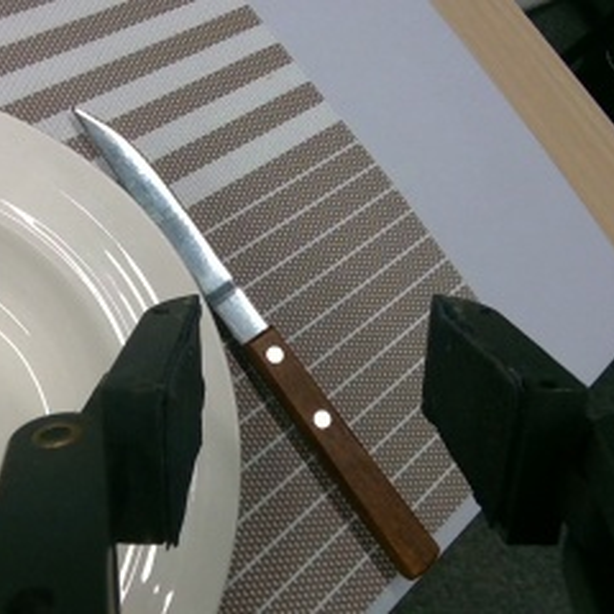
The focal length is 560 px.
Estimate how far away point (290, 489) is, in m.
0.192
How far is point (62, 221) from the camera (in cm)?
16.4
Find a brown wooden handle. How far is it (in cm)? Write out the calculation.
Position in the image: (390, 520)
Endpoints: (254, 338), (425, 568)
Size in the image = √((425 − 254)² + (568 − 338)²) = 287 px
Real size ≈ 9.6 cm
Distance = focal length × real size / size in the image = 560 × 9.6 / 287 = 18.7 cm
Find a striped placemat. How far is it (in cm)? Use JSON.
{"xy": [175, 67], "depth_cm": 22.8}
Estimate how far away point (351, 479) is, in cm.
18.9
